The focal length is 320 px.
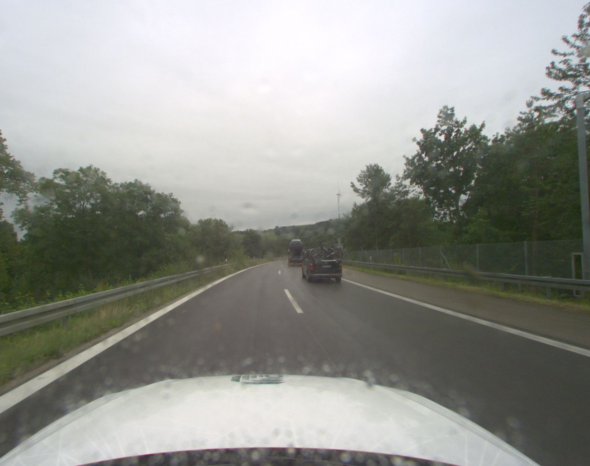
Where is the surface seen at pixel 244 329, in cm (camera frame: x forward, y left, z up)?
(624, 105, -193)

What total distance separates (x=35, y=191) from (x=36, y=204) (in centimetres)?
1151

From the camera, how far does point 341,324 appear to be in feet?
22.4

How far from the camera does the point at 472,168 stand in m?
24.3

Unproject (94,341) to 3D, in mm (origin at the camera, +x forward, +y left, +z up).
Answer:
(5097, 3550, -1898)

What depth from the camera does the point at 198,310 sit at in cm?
817

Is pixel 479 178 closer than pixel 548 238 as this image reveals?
Yes

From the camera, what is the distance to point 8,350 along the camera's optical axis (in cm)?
412

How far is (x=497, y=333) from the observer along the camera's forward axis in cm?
645

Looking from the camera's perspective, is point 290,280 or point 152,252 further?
point 152,252

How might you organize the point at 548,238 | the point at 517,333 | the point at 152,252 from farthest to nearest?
the point at 152,252, the point at 548,238, the point at 517,333

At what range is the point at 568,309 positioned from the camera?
30.8 feet

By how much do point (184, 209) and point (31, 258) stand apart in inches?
670

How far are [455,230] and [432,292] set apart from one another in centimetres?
1314

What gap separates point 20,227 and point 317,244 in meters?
28.8

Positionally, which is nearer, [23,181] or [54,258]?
[23,181]

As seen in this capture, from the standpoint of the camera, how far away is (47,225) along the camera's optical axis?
27304 mm

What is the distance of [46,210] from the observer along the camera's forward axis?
26.5 meters

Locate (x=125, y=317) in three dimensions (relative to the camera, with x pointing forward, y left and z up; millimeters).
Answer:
(6814, 3932, -1921)

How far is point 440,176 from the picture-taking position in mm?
25172

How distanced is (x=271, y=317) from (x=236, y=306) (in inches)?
81.7

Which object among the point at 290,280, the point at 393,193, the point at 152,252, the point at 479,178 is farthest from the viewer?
the point at 393,193

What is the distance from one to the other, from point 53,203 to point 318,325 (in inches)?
1240
